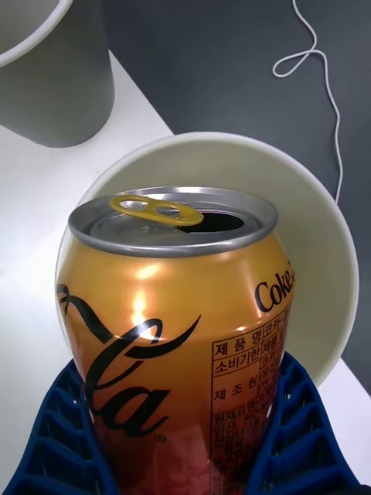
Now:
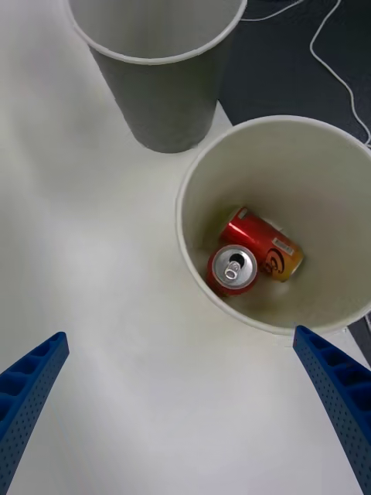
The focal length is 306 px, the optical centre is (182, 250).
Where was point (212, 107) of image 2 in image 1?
[105, 79]
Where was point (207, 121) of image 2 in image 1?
[105, 96]
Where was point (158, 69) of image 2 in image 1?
out of view
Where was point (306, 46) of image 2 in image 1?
out of view
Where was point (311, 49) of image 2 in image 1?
out of view
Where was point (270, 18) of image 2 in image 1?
out of view
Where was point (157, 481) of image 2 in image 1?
out of view
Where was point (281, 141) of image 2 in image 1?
[188, 155]
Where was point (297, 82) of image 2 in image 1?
[217, 3]
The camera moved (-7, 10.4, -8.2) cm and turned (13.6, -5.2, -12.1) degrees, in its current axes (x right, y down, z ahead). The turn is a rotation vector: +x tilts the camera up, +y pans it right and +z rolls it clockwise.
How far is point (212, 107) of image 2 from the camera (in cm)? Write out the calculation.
In image 1: (105, 79)
Lens distortion: small
Without the rotation = (105, 79) rotated by (-13.6, 5.2, 12.1) degrees = (166, 158)
Parallax in y = 158 − 107 = 51 px
Pixels from centre = 158 − 250 = -92 px
Depth = (focal length × move down − pixels from centre × move ahead) / parallax = (306 × 10.4 − (-92) × (-8.2)) / 51 = (3182.4 − 754.4) / 51 = 2428 / 51 = 47.6 cm
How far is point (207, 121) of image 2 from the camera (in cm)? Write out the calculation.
In image 1: (105, 96)
Lens distortion: small
Without the rotation = (105, 96) rotated by (-13.6, 5.2, 12.1) degrees = (162, 171)
Parallax in y = 171 − 121 = 50 px
Pixels from centre = 171 − 250 = -79 px
Depth = (focal length × move down − pixels from centre × move ahead) / parallax = (306 × 10.4 − (-79) × (-8.2)) / 50 = (3182.4 − 647.8) / 50 = 2534.6 / 50 = 50.7 cm
